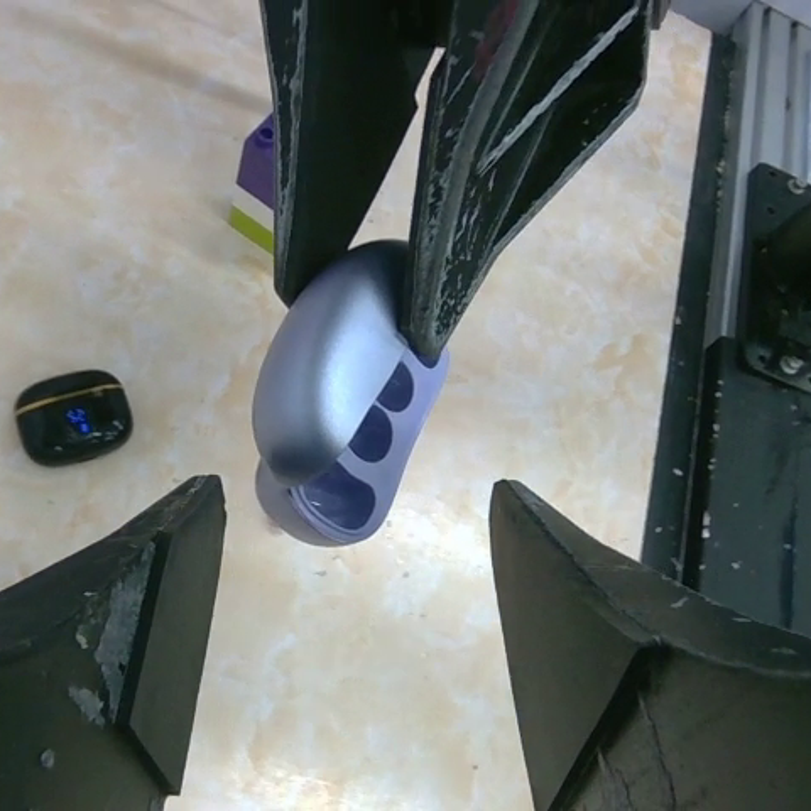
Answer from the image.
(1) does the smooth grey-blue oval case at x=347, y=389 fall within 5.3 cm of gripper tips
Solution: Yes
